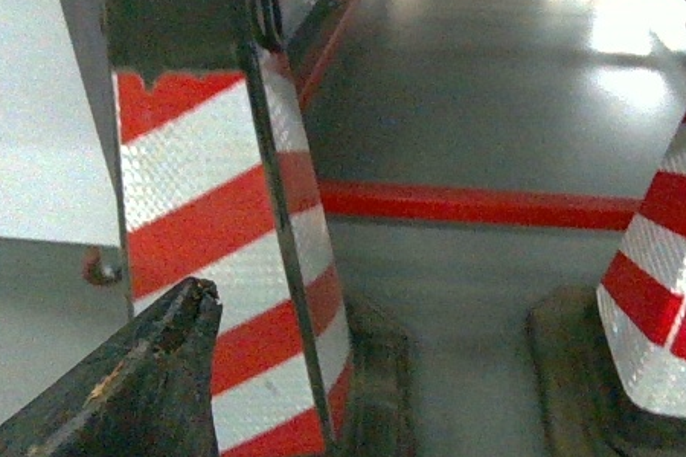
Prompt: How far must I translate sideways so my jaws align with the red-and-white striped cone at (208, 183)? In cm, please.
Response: Roughly 16.2 cm to the left for the red-and-white striped cone at (208, 183).

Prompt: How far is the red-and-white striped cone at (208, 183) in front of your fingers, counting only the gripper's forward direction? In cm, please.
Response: It's 32.4 cm.

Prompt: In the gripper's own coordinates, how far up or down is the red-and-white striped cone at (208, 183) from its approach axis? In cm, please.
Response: For the arm to point straight at the red-and-white striped cone at (208, 183), its up/down shift in the end effector's frame is 18.1 cm down.

